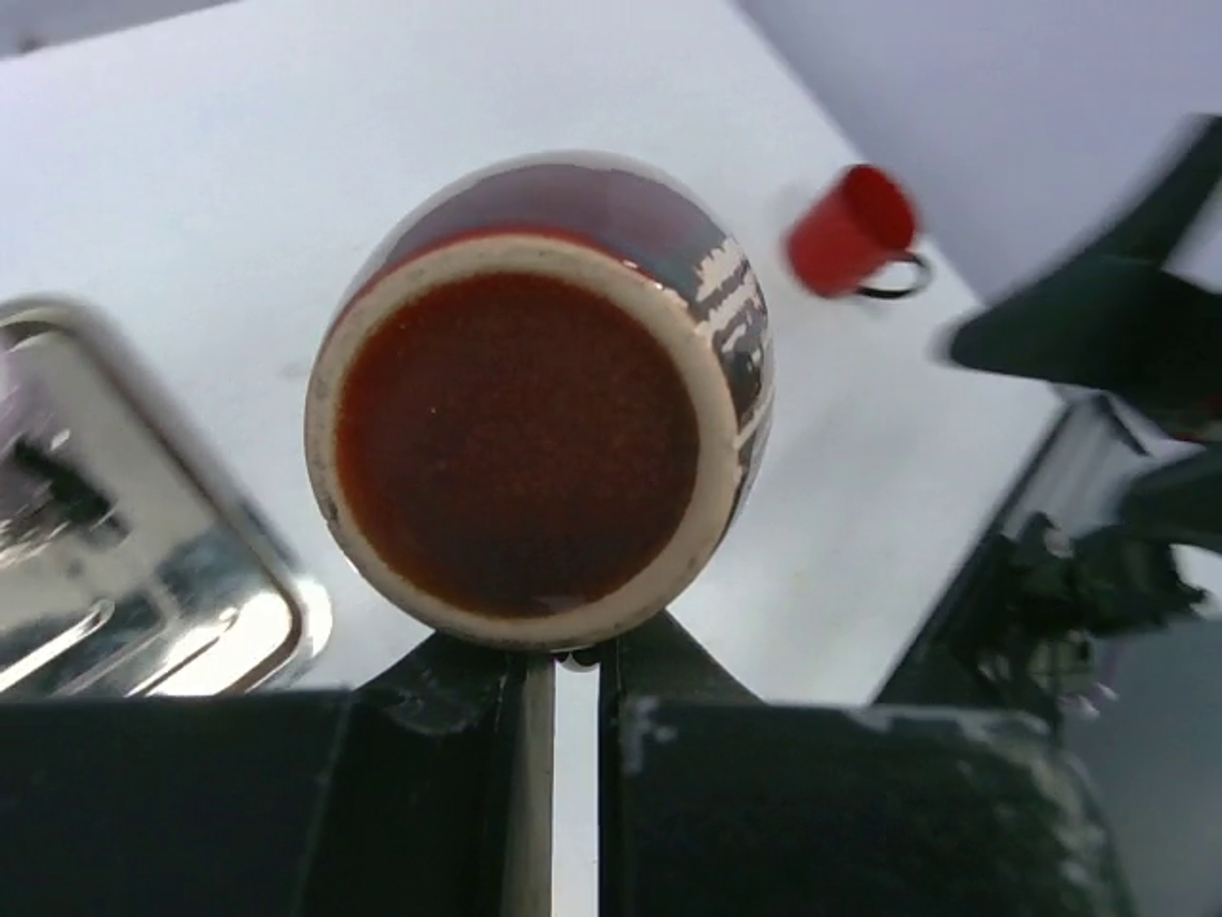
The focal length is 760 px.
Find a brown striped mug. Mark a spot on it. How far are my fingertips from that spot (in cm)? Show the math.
Where the fingertips would meet: pixel (586, 555), depth ≈ 14.9 cm
Brown striped mug: pixel (541, 396), depth ≈ 8.1 cm
Forward = object depth - fingertip depth = 8.1 - 14.9 = -6.8 cm
Right of the fingertips ≈ -0.3 cm
Down from the fingertips ≈ -2.5 cm
Straight-line distance = √(forward² + right² + down²) = √((-6.8)² + (-0.3)² + (-2.5)²) = 7.3 cm
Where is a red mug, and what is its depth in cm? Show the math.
Location: (860, 230)
Edges: (819, 294), (909, 204)
Size in the image = √((909 - 819)² + (294 - 204)²) = 127 px
Actual size ≈ 10.8 cm
Depth = focal length · actual size / size in the image = 760 · 10.8 / 127 = 64.6 cm
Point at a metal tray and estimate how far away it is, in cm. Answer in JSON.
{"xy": [167, 591], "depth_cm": 39.8}
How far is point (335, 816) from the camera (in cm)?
3.2
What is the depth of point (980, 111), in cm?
73.5
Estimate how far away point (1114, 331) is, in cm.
27.6
